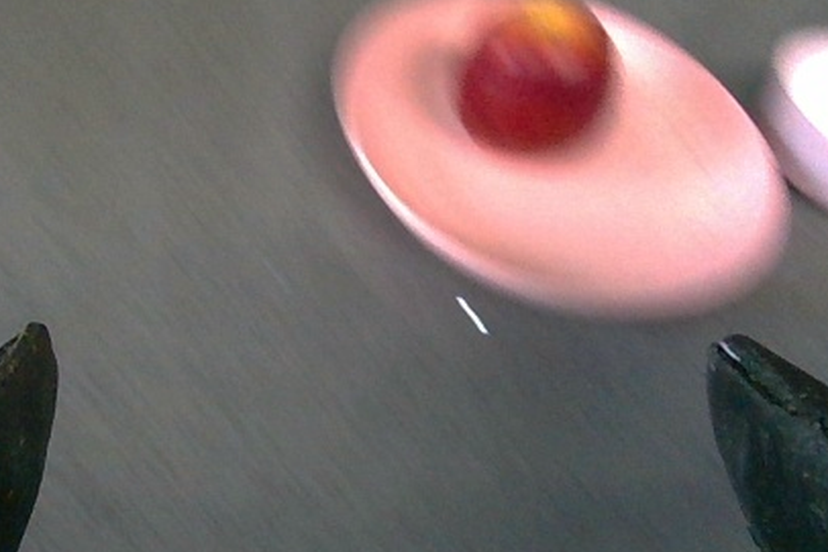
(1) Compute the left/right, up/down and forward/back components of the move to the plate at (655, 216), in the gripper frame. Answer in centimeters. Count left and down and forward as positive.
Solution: [-16.5, 14.3, 26.2]
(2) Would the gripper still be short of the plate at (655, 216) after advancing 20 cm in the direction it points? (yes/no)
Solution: yes
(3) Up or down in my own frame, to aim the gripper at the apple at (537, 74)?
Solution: down
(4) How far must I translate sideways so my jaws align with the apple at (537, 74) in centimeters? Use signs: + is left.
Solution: -9.9
